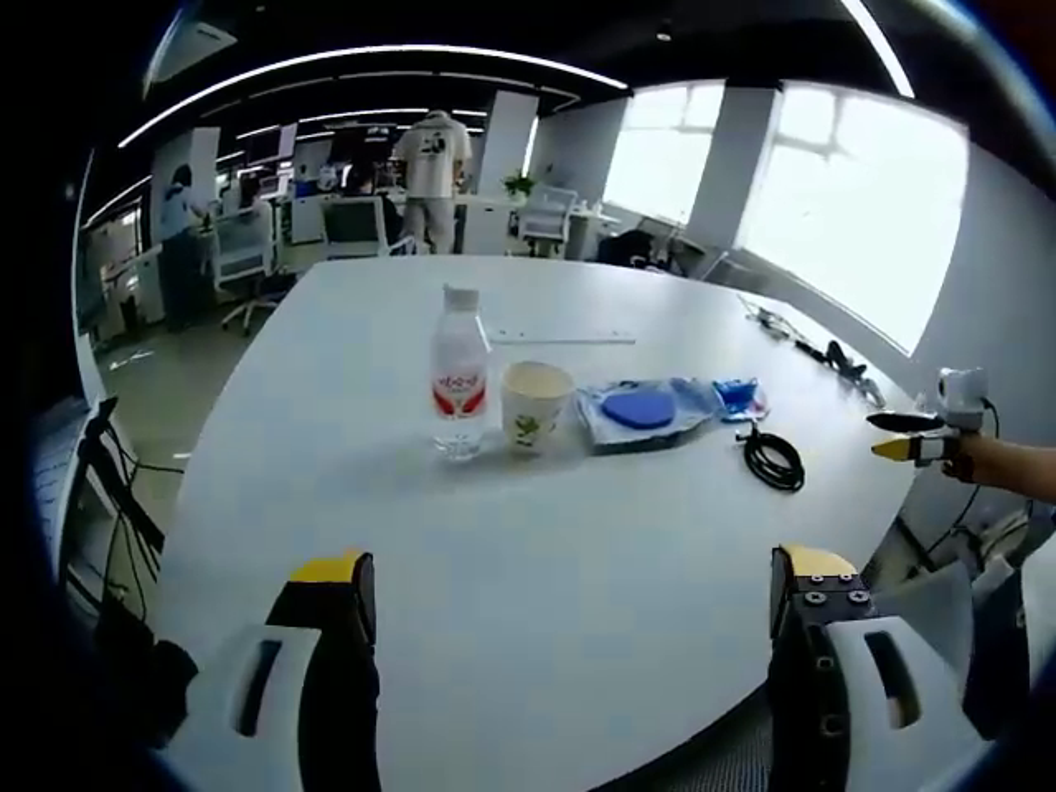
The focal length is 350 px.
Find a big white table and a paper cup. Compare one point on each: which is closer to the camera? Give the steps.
Big white table: at (545, 528), depth ≈ 29.8 cm
Paper cup: at (535, 405), depth ≈ 33.3 cm
Comparison: 29.8 < 33.3
Answer: big white table
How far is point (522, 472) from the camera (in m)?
0.348
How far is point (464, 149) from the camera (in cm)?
197.5
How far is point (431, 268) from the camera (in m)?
0.833
